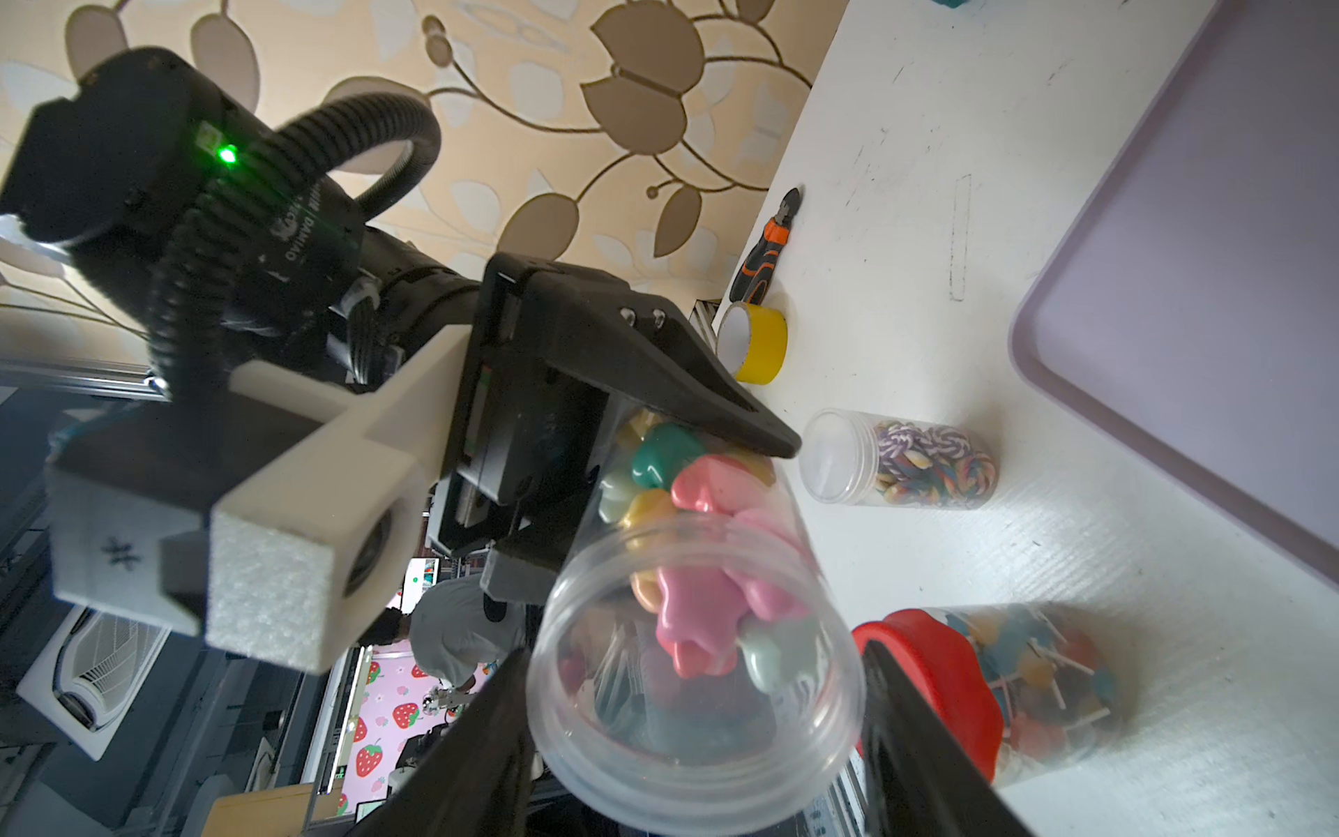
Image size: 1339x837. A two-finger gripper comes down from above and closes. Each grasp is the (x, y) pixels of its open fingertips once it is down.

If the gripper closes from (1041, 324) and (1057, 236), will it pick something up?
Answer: No

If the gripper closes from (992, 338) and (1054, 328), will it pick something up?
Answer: Yes

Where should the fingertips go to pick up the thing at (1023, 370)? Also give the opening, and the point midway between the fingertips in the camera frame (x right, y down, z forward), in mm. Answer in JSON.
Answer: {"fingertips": [[1011, 271], [1078, 308]], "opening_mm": 49, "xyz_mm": [218, -68, 283]}

